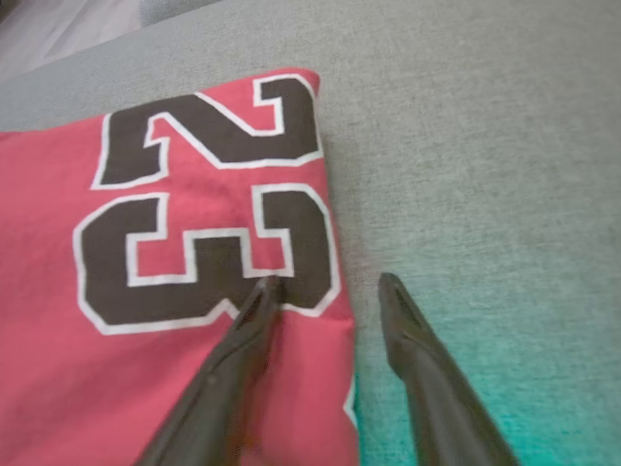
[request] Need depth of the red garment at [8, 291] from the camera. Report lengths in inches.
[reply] ~4.0 inches
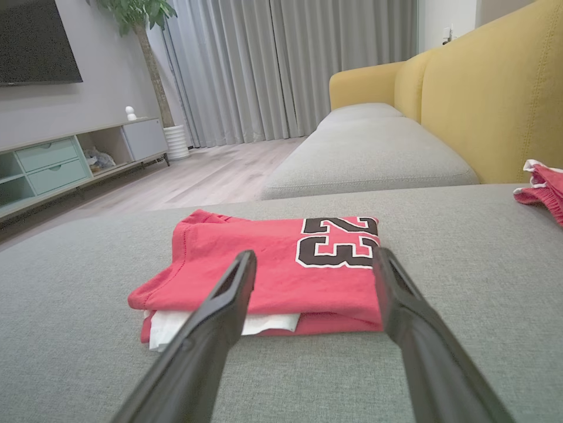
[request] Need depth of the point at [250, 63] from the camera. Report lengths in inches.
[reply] ~145.7 inches
